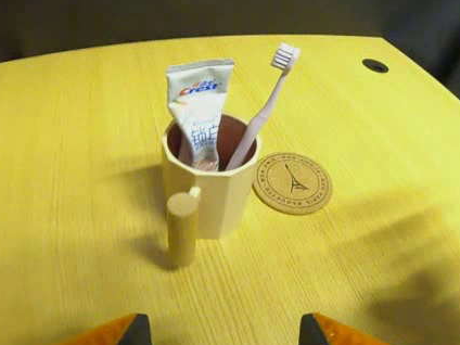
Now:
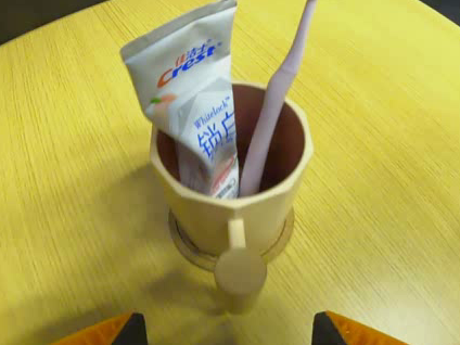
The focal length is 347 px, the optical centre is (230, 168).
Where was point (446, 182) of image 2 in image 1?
[435, 200]
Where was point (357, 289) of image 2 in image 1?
[366, 244]
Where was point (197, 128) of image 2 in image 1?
moved
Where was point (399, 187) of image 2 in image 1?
[402, 194]
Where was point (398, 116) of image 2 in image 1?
[410, 155]
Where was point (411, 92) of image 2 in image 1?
[422, 144]
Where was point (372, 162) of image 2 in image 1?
[387, 176]
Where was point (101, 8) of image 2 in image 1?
[217, 43]
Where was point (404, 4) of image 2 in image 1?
[435, 91]
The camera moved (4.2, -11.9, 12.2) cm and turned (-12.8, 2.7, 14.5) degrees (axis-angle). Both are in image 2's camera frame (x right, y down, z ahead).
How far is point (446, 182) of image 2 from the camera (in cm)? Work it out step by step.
In image 1: (435, 200)
Lens distortion: too large to triangulate
Estimated depth ≈ 26.7 cm
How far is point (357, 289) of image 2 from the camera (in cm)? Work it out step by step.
In image 1: (366, 244)
Lens distortion: too large to triangulate
Estimated depth ≈ 22.1 cm
